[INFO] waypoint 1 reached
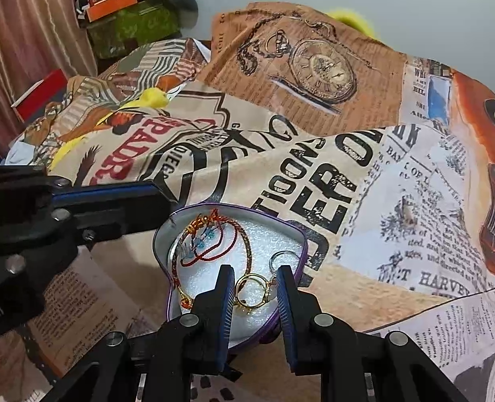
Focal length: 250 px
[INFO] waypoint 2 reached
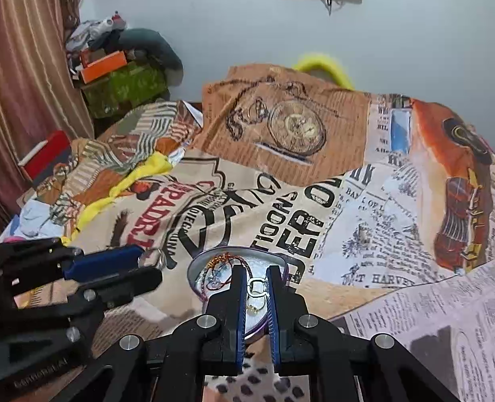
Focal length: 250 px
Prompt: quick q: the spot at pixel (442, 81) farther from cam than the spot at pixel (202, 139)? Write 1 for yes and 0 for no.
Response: 1

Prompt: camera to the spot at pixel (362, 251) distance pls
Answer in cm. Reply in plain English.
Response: Roughly 24.9 centimeters from the viewpoint.

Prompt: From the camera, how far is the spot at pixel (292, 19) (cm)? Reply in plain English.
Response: Roughly 97.7 centimeters.

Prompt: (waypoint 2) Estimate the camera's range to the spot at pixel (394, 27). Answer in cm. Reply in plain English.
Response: The spot at pixel (394, 27) sits about 77.8 centimeters away.

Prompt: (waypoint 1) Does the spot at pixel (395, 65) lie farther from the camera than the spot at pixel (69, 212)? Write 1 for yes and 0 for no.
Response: 1

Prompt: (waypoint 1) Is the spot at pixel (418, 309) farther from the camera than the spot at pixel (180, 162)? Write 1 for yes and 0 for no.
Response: 0

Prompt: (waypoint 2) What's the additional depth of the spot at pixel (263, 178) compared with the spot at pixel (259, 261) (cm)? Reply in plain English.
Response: by 20.5 centimeters

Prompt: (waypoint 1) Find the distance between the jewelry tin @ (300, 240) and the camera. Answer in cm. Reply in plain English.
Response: 14.8 centimeters from the camera.

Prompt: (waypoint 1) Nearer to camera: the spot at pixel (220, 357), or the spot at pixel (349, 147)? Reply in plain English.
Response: The spot at pixel (220, 357).

